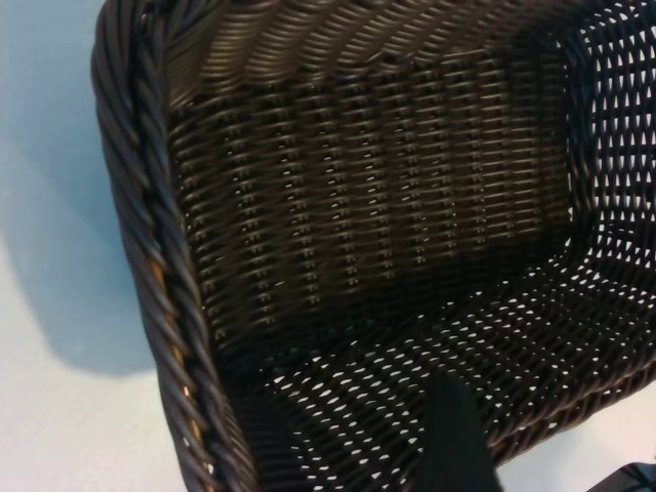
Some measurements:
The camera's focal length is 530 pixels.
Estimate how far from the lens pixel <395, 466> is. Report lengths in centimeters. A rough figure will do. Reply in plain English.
The depth of pixel <395, 466> is 14 centimeters.
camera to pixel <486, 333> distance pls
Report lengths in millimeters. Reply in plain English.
The camera is separated from pixel <486, 333> by 173 millimeters.
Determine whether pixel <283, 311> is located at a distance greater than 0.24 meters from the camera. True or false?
False.
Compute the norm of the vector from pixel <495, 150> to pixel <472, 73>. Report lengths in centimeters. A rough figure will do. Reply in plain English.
The vector from pixel <495, 150> to pixel <472, 73> has a length of 3 centimeters.
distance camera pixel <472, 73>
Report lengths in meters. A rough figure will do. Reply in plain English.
The estimated depth of pixel <472, 73> from the camera is 0.18 meters.
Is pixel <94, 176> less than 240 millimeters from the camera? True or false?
True.
